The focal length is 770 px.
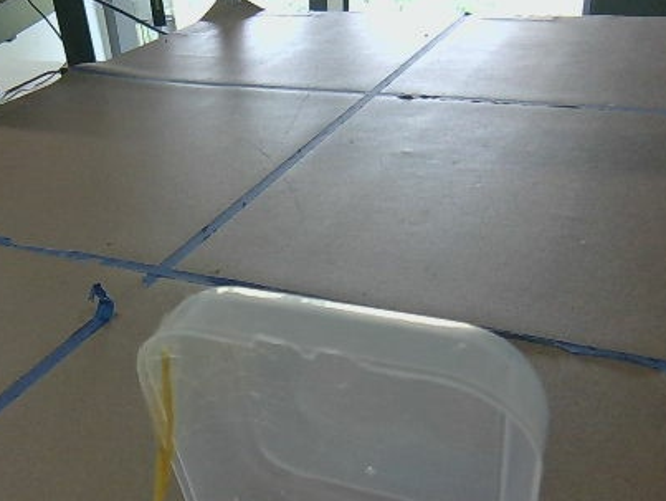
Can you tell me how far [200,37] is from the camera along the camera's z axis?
112.9 cm

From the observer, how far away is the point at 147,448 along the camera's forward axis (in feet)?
1.125

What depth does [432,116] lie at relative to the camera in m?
0.753

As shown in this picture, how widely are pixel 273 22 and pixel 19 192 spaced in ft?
2.151

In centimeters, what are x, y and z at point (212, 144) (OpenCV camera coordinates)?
(-11.2, -9.8, 71.4)

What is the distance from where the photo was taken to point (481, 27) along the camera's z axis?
3.495 feet

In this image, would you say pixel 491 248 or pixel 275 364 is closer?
pixel 275 364

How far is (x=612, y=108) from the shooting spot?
0.745m

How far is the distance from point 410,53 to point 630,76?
0.844 feet

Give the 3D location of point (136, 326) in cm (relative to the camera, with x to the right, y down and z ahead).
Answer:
(-11.4, 4.4, 43.7)

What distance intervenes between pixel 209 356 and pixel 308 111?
1.995 ft

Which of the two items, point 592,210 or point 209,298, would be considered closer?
point 209,298

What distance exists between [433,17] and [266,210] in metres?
0.664

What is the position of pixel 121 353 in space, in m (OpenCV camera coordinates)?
(-0.116, 0.056, 0.413)

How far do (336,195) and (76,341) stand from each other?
24.3 cm

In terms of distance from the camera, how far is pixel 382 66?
0.921 metres

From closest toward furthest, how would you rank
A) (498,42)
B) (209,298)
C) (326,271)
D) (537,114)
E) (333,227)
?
(209,298) → (326,271) → (333,227) → (537,114) → (498,42)

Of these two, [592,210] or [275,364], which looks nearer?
[275,364]

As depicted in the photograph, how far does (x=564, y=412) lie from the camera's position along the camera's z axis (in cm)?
35.8

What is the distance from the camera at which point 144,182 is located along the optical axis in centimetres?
63.8

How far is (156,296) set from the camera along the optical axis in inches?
18.39

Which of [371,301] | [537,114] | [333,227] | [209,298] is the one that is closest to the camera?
[209,298]

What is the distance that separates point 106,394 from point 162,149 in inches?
14.66
